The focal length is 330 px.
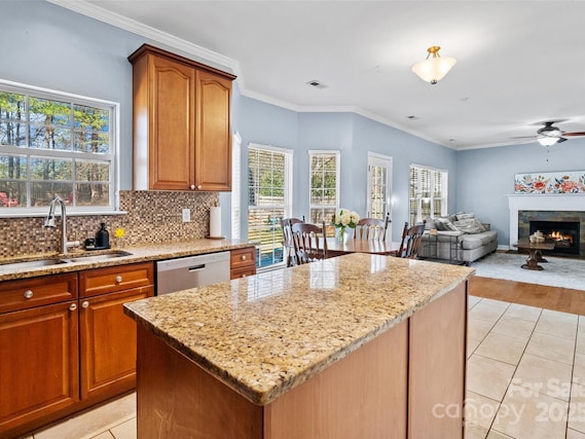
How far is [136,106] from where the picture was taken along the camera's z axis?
269 cm

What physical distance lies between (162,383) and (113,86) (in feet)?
8.29

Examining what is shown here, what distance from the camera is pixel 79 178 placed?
2.56 m

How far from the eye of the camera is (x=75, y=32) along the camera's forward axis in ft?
8.00

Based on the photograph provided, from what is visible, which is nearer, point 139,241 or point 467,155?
point 139,241

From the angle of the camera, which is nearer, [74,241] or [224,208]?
[74,241]

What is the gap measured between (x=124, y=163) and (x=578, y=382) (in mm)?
3801

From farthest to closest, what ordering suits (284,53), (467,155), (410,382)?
(467,155), (284,53), (410,382)

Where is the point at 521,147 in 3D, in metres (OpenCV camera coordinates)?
(5.72, -1.80, 8.36)

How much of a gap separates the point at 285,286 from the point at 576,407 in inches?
85.6

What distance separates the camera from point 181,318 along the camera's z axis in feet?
3.14

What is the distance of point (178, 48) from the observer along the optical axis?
3.07 m

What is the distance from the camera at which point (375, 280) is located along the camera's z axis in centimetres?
142

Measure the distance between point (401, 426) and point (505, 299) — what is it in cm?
394

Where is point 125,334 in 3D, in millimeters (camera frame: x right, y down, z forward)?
(-1078, 744, 2099)

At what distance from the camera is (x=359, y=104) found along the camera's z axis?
5105 mm

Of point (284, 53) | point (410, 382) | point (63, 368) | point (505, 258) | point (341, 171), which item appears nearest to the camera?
point (410, 382)

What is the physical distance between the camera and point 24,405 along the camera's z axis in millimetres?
1737

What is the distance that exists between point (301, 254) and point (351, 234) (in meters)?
2.08

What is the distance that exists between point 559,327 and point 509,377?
1.42m

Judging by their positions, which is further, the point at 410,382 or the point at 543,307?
the point at 543,307

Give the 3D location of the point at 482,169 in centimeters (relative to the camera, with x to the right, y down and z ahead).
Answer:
(511, -136, 898)

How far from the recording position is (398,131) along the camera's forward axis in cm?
653
